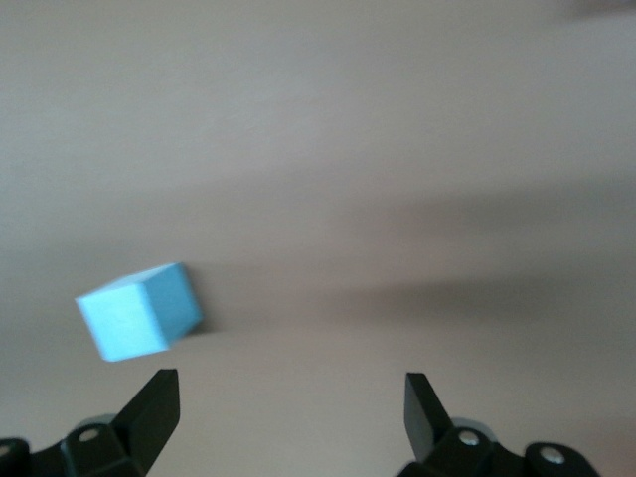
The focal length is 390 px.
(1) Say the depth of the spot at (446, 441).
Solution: 10.3 centimetres.
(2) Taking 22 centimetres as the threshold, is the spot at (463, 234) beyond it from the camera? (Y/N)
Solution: Y.
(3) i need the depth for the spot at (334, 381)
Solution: 36.2 centimetres.
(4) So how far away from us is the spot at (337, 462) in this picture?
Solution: 38.4 centimetres.
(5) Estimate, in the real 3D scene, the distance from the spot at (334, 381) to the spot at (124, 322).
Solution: 19.2 centimetres.
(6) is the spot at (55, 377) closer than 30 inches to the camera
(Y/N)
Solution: Y.
